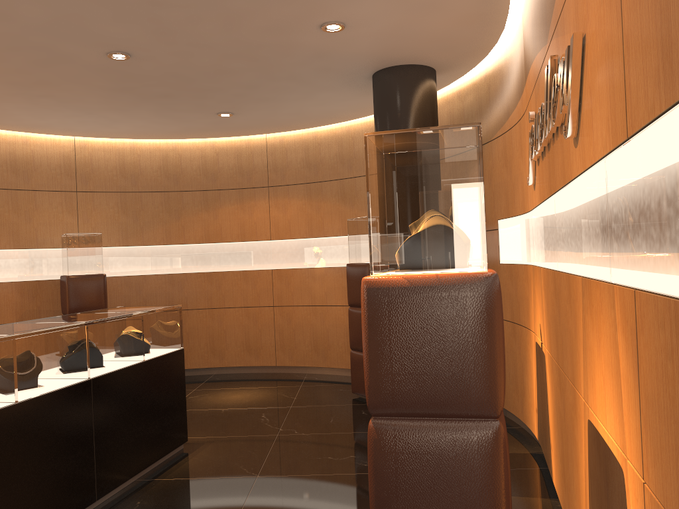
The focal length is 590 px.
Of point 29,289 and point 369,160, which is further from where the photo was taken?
point 29,289

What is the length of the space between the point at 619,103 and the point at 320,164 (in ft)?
20.9

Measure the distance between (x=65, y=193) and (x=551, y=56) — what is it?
6811 millimetres

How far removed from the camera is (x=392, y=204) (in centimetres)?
204

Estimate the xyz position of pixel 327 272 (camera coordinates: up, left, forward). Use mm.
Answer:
(-235, 155, 7858)

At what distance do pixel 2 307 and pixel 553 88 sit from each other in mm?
6988

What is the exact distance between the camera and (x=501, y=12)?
4.30 meters

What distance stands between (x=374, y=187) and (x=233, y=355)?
21.8ft

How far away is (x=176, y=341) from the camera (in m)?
4.93

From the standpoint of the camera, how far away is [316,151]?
26.0ft

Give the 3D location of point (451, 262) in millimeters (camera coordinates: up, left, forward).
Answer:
(-26, -381, 1991)

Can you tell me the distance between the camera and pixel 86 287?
7.03 m

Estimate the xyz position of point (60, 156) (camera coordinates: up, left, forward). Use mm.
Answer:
(1290, 3654, 7706)

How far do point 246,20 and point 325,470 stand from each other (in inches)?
131

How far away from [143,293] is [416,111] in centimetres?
475

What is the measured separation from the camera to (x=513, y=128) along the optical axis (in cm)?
489

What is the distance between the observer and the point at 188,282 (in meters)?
8.25

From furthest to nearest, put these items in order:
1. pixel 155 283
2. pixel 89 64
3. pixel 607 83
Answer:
pixel 155 283, pixel 89 64, pixel 607 83

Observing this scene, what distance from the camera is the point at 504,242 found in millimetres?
5286

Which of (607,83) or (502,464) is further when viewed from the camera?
(502,464)

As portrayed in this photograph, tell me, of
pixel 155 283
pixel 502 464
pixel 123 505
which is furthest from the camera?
pixel 155 283

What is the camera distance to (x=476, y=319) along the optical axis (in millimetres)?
1933
